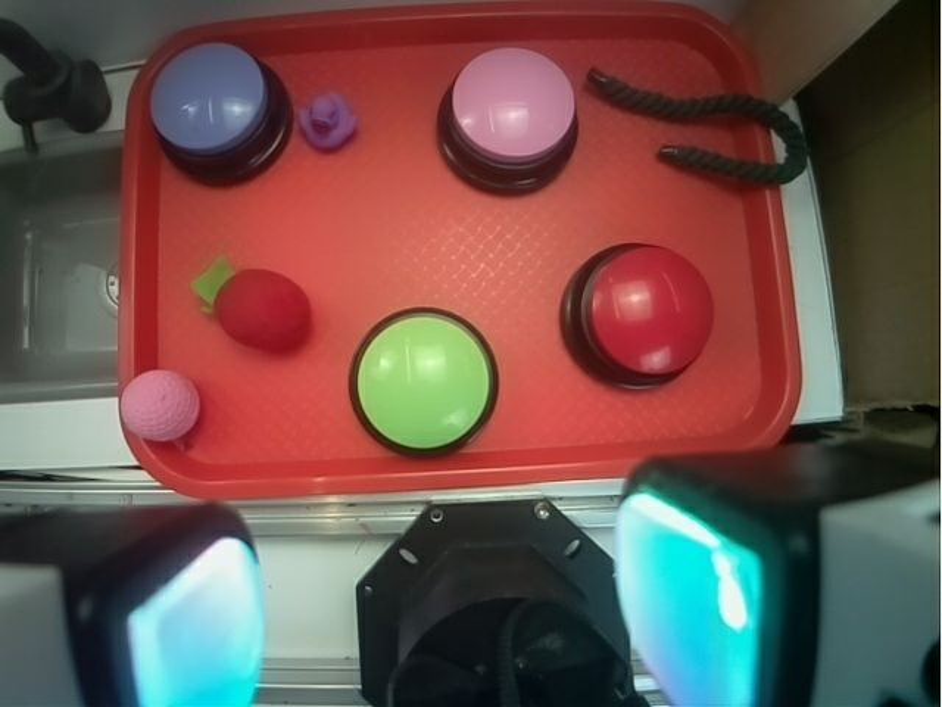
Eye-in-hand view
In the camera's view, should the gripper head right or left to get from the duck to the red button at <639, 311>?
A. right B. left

A

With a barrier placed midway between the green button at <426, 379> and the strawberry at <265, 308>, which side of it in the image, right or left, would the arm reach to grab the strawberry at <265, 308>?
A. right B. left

B

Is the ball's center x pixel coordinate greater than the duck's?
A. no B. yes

A

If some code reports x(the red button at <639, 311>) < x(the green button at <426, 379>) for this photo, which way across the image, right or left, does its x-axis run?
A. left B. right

A

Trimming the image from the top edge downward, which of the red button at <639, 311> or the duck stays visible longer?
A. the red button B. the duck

A

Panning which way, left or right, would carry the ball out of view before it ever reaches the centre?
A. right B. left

A

